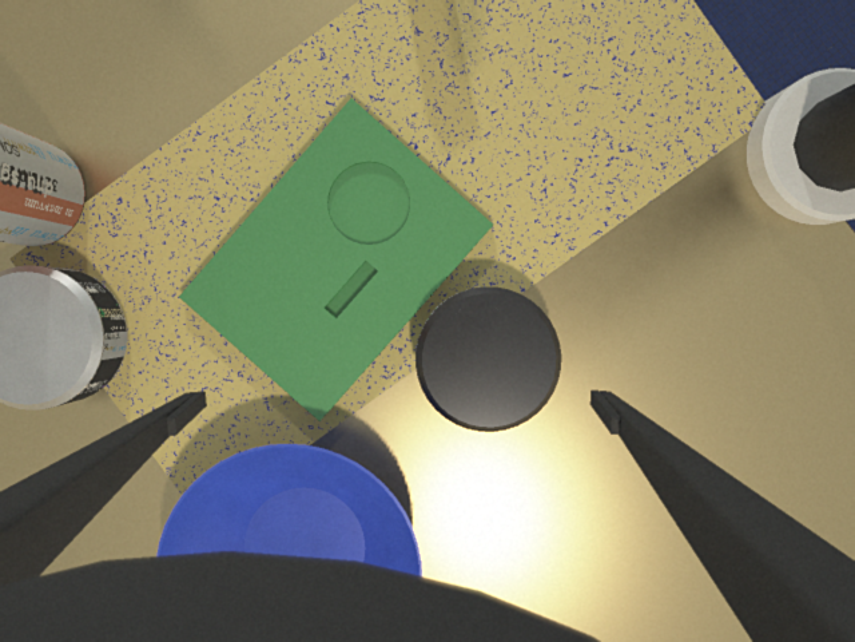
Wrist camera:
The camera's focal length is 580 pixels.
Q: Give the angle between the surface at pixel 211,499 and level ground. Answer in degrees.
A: 49
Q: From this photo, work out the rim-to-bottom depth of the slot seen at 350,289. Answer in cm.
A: 0.6
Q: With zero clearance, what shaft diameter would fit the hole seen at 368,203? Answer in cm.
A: 5.1
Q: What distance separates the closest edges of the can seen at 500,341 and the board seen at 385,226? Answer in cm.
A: 0.7
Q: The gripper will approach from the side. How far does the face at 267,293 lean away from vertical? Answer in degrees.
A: 90
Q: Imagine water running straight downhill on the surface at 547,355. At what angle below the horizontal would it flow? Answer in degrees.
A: 0
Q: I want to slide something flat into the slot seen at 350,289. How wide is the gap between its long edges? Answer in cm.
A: 1.0
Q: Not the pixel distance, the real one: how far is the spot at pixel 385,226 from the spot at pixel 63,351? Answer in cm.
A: 20.1
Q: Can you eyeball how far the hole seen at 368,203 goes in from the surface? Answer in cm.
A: 0.3
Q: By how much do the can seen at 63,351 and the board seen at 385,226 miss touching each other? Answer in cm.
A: 3.9
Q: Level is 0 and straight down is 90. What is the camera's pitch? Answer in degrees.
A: 88
